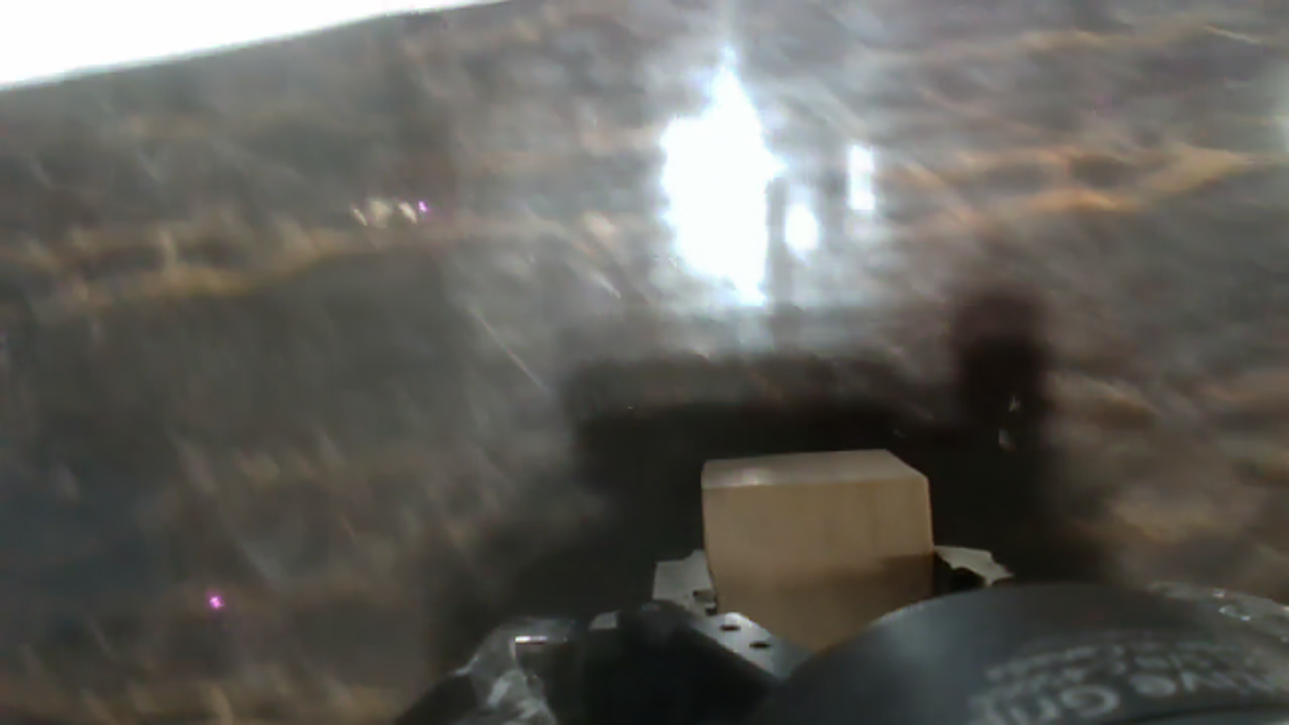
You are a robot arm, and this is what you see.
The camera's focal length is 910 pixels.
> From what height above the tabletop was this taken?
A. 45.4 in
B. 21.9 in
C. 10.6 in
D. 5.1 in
C
